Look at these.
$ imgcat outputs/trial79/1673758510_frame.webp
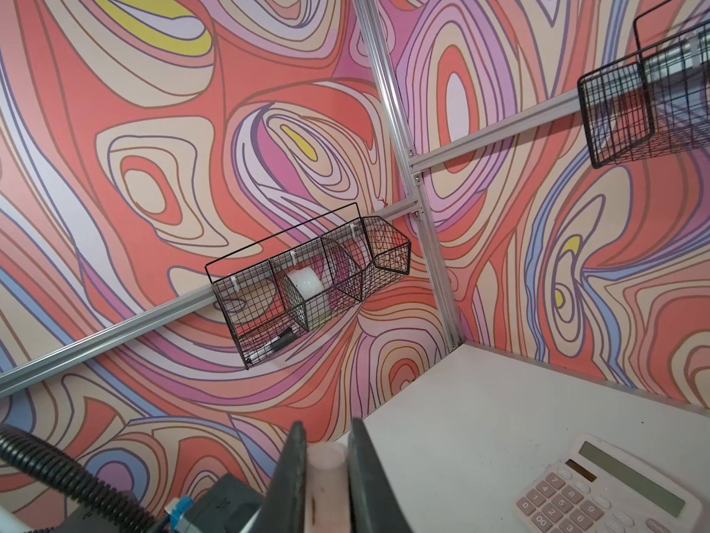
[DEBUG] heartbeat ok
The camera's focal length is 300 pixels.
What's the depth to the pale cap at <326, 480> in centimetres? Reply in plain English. The pale cap at <326, 480> appears at a camera distance of 7.7 cm.
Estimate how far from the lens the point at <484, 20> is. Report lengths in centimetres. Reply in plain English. The estimated depth of the point at <484, 20> from the camera is 56.0 cm.
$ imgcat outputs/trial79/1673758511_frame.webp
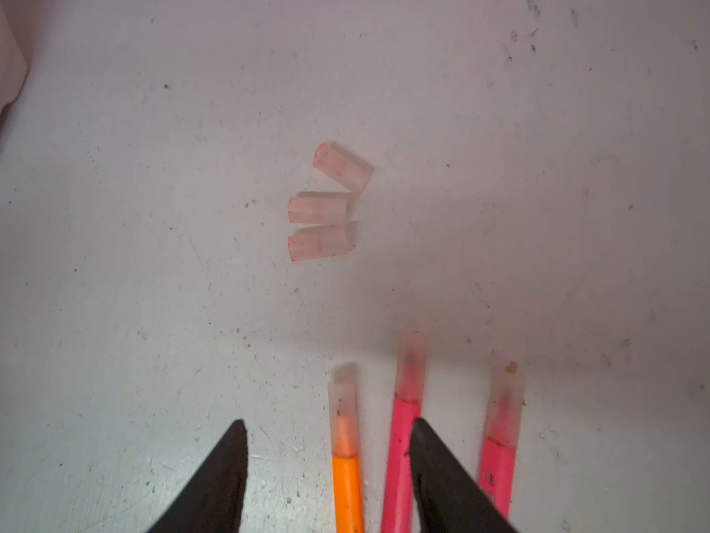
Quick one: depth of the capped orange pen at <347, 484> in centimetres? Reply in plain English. The range from the camera to the capped orange pen at <347, 484> is 15.8 cm.
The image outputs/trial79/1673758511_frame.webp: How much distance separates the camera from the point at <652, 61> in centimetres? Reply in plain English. The distance between the lens and the point at <652, 61> is 21.3 cm.
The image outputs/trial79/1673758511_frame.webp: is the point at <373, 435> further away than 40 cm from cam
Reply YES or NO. NO
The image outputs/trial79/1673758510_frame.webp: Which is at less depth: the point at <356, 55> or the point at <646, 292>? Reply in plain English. Of the two, the point at <356, 55> and the point at <646, 292>, the one nearest the camera is the point at <646, 292>.
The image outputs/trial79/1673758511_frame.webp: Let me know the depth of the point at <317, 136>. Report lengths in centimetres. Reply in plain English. The point at <317, 136> is at a depth of 20.0 cm.
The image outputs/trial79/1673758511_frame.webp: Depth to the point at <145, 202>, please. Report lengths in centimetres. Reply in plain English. Relative to the camera, the point at <145, 202> sits at a depth of 19.0 cm.
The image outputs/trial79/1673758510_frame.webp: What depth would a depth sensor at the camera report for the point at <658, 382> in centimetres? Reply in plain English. From the lens, the point at <658, 382> is about 54.3 cm away.
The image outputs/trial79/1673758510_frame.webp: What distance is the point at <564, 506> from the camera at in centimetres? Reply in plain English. From the look of it, the point at <564, 506> is 39.1 cm from the camera.
